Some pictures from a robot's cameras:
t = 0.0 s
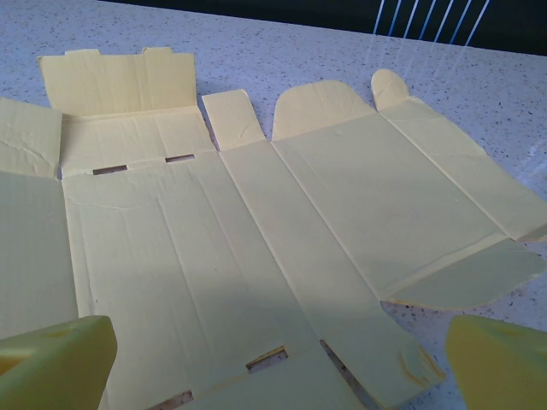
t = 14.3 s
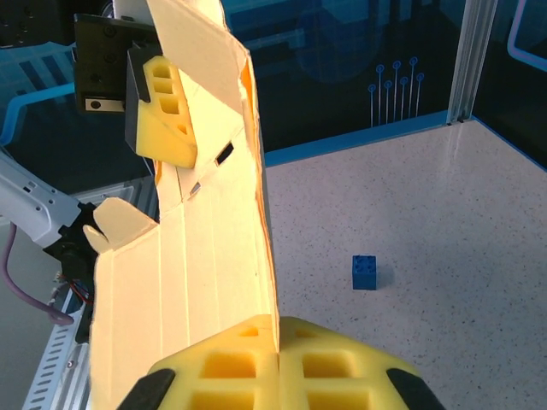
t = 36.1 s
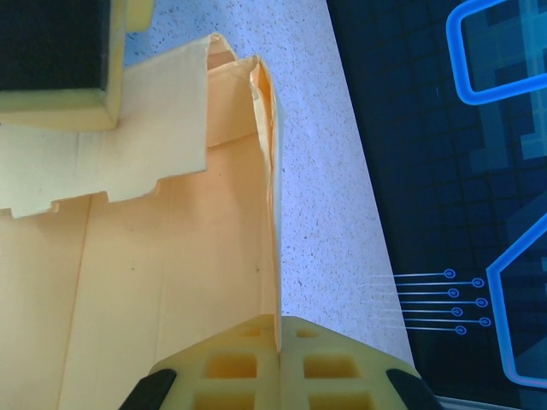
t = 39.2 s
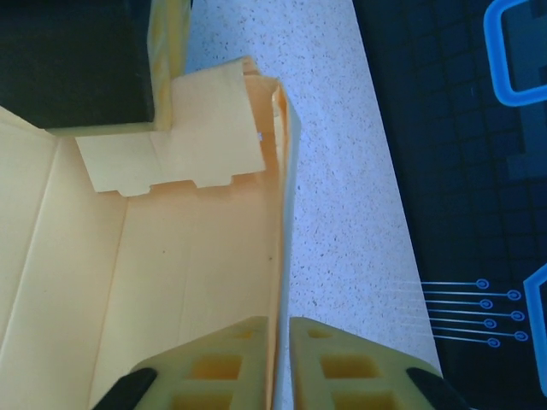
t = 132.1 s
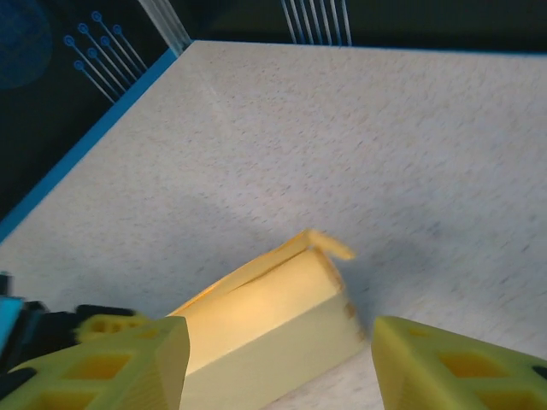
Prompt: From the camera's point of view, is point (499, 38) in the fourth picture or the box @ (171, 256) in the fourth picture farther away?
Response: Point (499, 38) in the fourth picture is further away.

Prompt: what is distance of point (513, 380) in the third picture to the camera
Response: 56.2 cm.

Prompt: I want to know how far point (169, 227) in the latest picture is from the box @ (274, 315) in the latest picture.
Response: Around 28.2 cm.

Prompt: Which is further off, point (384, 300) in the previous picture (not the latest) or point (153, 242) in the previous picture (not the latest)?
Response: It's point (384, 300) in the previous picture (not the latest).

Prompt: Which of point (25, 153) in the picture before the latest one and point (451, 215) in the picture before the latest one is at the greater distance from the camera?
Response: The more distant is point (451, 215) in the picture before the latest one.

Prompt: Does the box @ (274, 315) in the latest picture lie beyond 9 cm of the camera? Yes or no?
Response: Yes.

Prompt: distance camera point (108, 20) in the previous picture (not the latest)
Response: Close to 6.7 cm.

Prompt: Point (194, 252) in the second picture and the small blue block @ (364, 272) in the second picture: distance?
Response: Roughly 33.6 cm.

